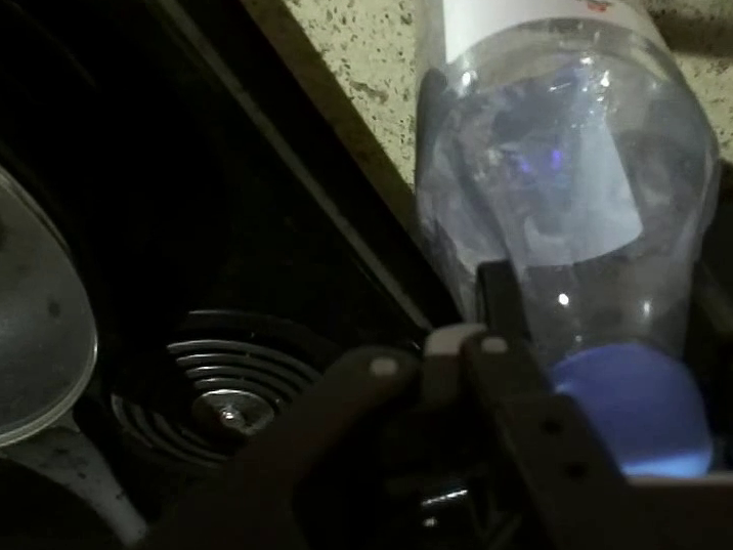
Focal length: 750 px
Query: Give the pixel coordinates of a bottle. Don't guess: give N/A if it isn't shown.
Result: (x=559, y=128)
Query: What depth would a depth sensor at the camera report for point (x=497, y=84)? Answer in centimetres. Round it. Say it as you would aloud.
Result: Seventeen centimetres.
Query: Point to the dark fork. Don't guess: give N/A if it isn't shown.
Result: N/A
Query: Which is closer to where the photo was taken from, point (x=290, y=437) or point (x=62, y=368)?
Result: Point (x=290, y=437).
